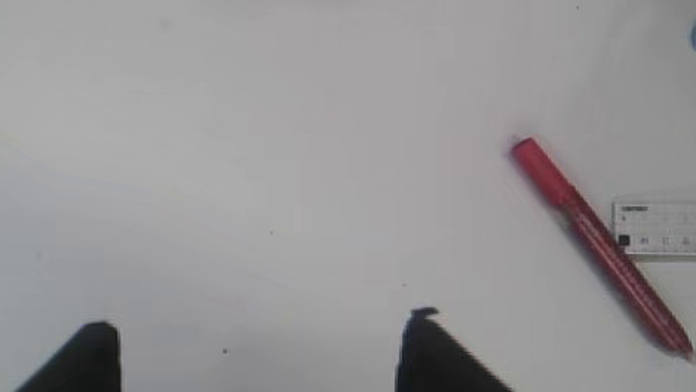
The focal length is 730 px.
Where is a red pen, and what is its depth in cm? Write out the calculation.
Location: (624, 275)
Endpoints: (521, 142), (689, 360)
Size in pixels = √((689 − 521)² + (360 − 142)²) = 275 px
True size ≈ 13.3 cm
Distance = focal length × true size ÷ size in pixels = 730 × 13.3 ÷ 275 = 35.3 cm
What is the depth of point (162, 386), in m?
0.317
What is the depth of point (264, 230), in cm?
32.6
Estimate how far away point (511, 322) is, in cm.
34.0
